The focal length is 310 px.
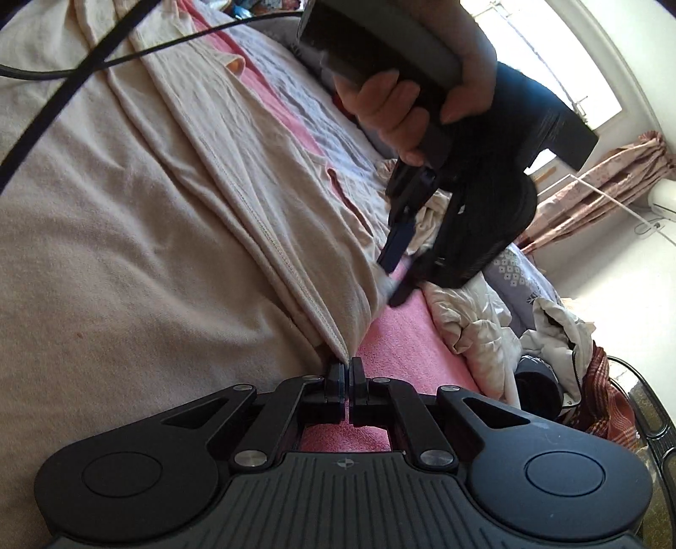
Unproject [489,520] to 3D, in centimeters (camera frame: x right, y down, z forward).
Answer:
(2.4, 3.8, 3.7)

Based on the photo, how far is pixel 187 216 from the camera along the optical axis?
0.383 feet

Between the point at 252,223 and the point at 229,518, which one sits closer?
the point at 229,518

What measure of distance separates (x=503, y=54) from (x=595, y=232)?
1697mm

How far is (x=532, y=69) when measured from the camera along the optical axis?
6.032 feet

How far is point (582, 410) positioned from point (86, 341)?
2.538 ft

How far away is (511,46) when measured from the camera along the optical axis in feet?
5.875

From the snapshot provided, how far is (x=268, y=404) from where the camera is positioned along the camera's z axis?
0.078 metres

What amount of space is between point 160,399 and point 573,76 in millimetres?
3203

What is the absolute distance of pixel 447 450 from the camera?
0.057 m

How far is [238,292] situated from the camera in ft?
0.405

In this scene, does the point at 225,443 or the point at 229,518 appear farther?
the point at 225,443

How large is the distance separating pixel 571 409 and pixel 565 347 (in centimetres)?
13.8

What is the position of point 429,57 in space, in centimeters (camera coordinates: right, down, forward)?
(4.6, -12.6, 13.1)

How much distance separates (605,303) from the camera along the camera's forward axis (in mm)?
1526

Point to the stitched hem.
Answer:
(271,237)

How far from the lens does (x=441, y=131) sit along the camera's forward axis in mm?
166

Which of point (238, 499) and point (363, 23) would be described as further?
point (363, 23)
